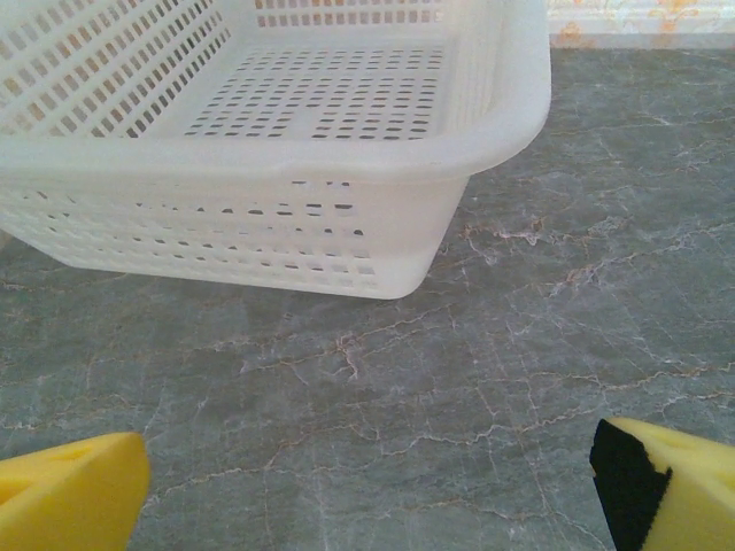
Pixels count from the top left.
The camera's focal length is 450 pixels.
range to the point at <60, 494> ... 70 millimeters.
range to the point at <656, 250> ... 211 millimeters.
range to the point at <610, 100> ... 298 millimeters.
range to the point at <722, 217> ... 220 millimeters.
